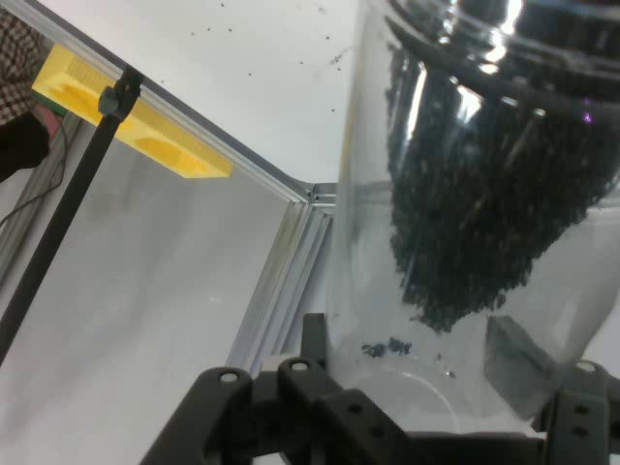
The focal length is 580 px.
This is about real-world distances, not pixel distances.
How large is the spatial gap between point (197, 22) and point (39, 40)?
1.001 metres

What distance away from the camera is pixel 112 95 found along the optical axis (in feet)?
2.253

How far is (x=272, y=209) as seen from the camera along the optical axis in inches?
47.98

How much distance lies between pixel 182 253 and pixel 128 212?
317mm

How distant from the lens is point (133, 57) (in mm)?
641

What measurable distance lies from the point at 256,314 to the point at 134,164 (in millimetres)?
861

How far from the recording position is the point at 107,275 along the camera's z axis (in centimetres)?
149.9

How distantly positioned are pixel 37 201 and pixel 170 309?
2.433ft

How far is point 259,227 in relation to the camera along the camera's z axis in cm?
122.4

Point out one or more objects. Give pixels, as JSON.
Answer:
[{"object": "clear cup", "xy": [465, 243]}, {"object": "grains", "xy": [484, 194]}]

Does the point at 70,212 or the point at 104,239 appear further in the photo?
the point at 104,239

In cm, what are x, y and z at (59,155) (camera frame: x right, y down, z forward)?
(-77.2, -23.8, 182.2)

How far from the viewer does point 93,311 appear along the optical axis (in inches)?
57.66

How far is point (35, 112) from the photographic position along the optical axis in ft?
4.497

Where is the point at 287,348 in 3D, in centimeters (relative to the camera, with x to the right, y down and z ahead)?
(-3.9, 19.6, 98.7)

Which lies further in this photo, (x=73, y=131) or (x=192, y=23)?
(x=73, y=131)

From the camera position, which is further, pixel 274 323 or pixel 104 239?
pixel 104 239

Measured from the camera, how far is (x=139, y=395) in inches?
48.15
